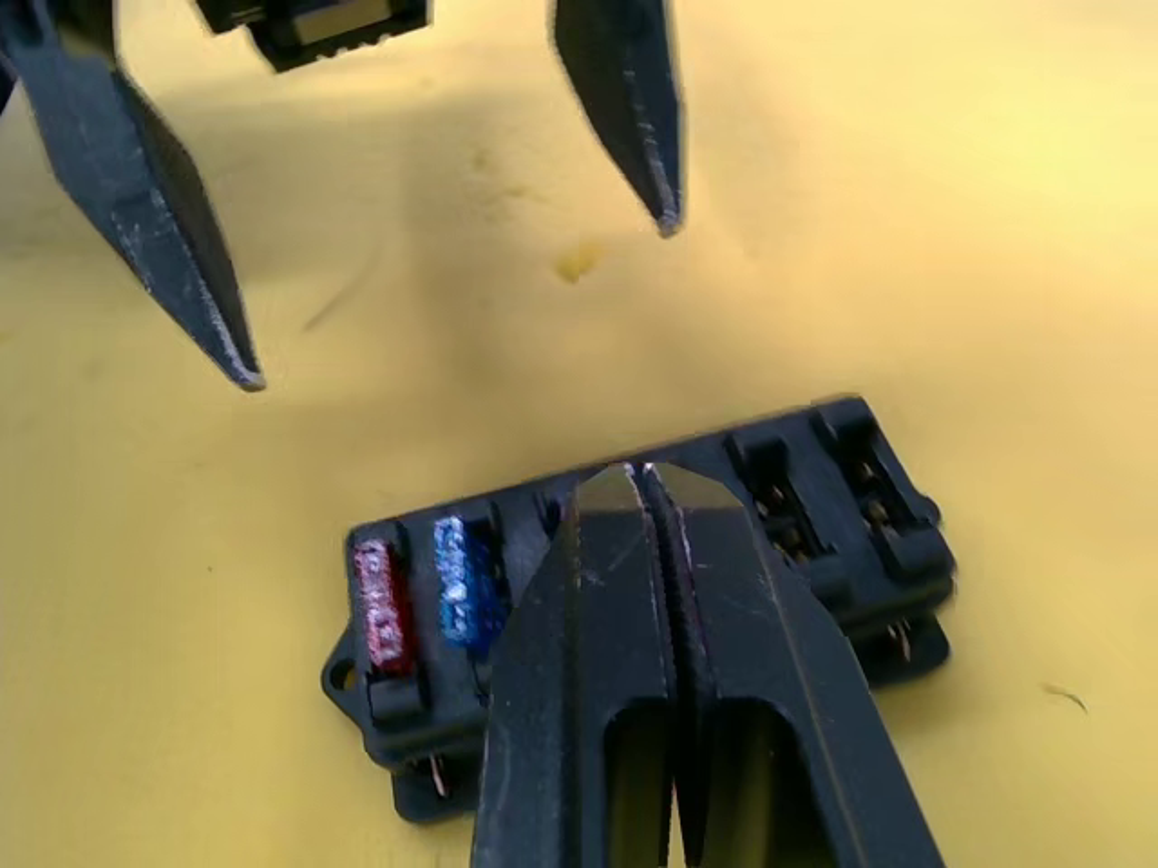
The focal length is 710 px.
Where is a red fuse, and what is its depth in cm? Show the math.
Pixel: (384, 601)
Opposite edges: (373, 539), (396, 674)
Apparent size = √((396 − 373)² + (674 − 539)²) = 137 px
Physical size ≈ 2.2 cm
Depth = focal length × physical size / apparent size = 710 × 2.2 / 137 = 11.4 cm
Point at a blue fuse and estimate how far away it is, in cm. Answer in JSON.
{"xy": [473, 613], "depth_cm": 10.3}
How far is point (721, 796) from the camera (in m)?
0.062
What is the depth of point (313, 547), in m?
0.135
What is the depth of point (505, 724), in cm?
5.8
